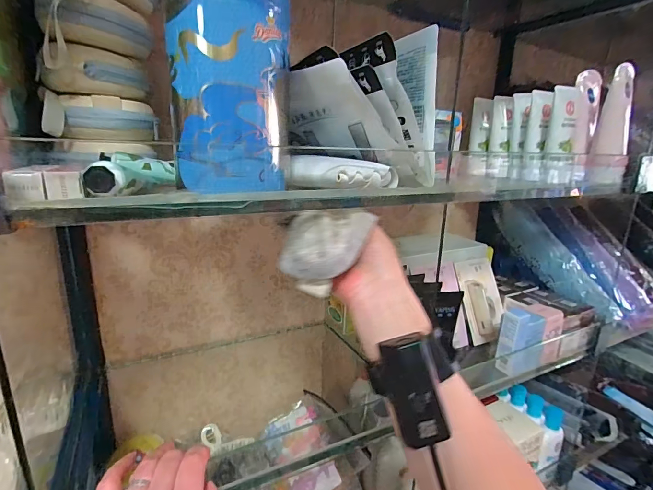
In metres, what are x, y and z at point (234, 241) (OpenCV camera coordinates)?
(-0.133, -0.005, 0.519)

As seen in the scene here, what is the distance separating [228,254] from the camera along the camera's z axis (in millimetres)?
520

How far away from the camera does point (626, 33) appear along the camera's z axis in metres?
0.53

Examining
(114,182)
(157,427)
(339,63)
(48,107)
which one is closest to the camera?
(114,182)

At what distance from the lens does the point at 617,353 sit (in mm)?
853

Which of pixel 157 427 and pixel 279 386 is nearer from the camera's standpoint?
pixel 157 427

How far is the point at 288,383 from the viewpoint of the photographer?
2.056 feet

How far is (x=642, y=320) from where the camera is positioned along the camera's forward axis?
24.76 inches

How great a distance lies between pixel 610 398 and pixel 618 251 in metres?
0.29

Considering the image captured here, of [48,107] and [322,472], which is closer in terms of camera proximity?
[48,107]

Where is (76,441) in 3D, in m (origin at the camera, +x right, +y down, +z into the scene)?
(-0.310, 0.244, 0.446)

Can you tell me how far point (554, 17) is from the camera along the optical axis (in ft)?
1.92

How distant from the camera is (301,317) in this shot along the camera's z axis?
1.966ft

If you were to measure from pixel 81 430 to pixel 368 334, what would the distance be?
16.30 inches

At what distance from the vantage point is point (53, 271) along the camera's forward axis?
417mm

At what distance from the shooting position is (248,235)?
525 millimetres

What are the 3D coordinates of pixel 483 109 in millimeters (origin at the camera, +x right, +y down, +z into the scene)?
(256, -220, 583)

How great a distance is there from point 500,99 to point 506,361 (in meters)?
0.39

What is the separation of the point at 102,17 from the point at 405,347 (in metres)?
0.38

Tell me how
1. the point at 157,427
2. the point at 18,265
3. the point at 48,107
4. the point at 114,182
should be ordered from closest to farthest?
the point at 114,182 < the point at 48,107 < the point at 18,265 < the point at 157,427

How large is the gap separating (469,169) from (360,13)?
1.016 ft

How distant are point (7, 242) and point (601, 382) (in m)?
1.07

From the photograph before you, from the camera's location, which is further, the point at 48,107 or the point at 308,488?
the point at 308,488
